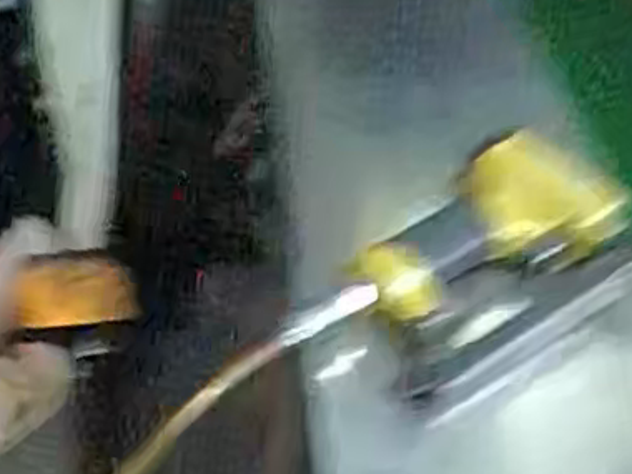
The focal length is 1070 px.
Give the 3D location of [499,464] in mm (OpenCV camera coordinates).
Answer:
(100, 124, 590)

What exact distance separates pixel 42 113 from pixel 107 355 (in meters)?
0.549

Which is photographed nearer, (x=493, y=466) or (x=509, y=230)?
(x=493, y=466)

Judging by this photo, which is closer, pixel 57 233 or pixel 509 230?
pixel 509 230

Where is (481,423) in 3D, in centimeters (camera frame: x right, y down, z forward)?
(8.8, 10.0, 58.1)

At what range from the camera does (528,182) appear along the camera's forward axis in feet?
2.173

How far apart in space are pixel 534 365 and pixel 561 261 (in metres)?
0.087

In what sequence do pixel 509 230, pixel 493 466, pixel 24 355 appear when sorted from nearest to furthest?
pixel 493 466 < pixel 509 230 < pixel 24 355

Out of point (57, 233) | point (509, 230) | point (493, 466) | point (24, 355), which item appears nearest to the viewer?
point (493, 466)

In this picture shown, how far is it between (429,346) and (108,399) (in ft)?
3.217

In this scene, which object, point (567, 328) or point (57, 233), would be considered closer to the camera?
point (567, 328)

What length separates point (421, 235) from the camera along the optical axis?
0.646 meters

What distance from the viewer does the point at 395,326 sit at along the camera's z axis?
23.44 inches

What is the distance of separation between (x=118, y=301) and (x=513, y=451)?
2.885 ft

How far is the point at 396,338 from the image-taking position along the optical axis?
1.950 ft

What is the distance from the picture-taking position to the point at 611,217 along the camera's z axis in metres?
0.658

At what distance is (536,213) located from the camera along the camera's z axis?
2.146 ft

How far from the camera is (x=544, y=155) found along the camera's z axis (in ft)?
2.254

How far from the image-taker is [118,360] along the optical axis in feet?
4.766

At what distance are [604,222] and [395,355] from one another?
160 mm

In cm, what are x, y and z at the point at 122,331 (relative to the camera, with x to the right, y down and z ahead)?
(-26.0, 12.7, 142.5)

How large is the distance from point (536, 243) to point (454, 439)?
0.146 meters

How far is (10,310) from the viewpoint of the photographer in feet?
4.493
